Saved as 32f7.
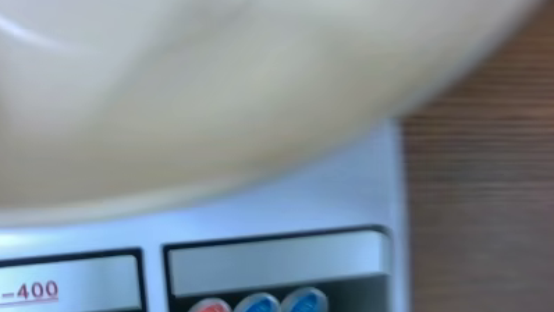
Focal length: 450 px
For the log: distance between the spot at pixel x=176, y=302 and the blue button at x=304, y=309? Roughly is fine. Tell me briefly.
Around 38 mm, point to point.

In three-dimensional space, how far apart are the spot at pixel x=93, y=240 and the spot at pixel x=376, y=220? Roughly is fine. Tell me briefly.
I get 81 mm.

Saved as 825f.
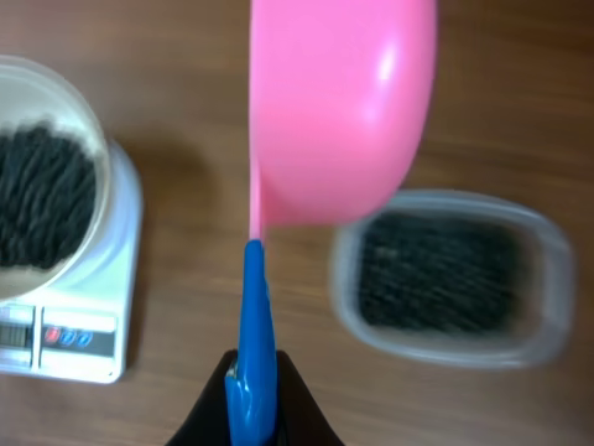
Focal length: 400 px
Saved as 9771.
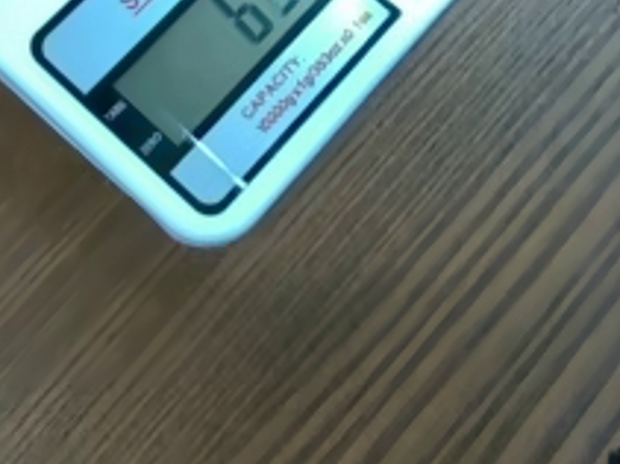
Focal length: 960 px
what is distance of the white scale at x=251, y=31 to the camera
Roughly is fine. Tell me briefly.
I'd say 212 mm.

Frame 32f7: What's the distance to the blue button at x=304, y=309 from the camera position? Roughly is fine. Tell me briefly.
I'd estimate 132 mm.

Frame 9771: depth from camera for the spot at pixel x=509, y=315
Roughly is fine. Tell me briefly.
I'd say 230 mm.

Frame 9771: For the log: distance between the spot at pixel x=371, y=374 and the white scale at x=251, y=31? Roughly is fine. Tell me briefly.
It's about 82 mm.

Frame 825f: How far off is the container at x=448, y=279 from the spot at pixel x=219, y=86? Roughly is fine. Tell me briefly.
I'd say 260 mm.

